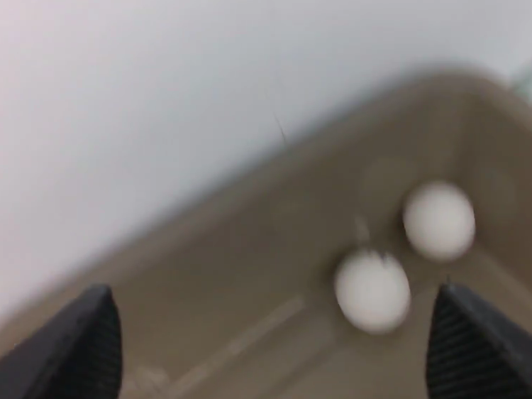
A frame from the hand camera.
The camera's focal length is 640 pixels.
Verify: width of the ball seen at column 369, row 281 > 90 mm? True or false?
false
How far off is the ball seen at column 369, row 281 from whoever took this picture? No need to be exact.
Looking through the camera, the ball seen at column 369, row 281 is about 33 cm away.
